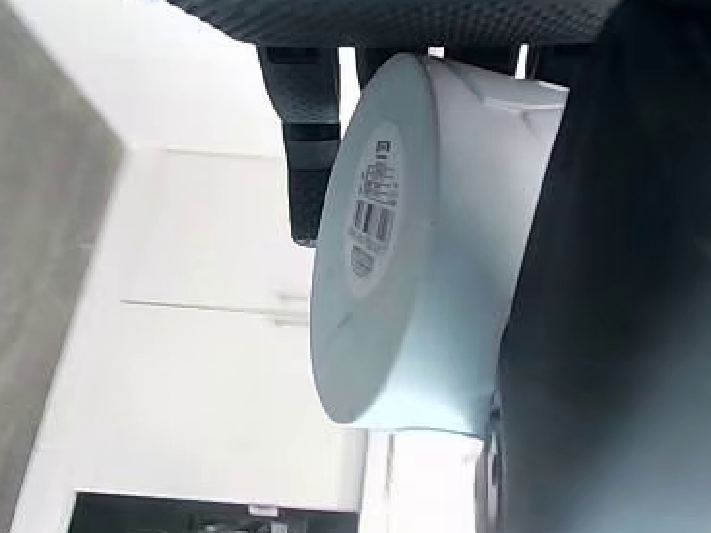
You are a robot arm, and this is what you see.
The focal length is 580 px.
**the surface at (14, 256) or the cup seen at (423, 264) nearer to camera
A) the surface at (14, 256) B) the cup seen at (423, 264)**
B

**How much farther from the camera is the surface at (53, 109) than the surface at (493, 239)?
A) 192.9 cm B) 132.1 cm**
B

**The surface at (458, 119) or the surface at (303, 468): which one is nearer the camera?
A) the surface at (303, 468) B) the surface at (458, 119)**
B

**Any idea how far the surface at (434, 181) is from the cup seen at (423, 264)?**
1.1 cm

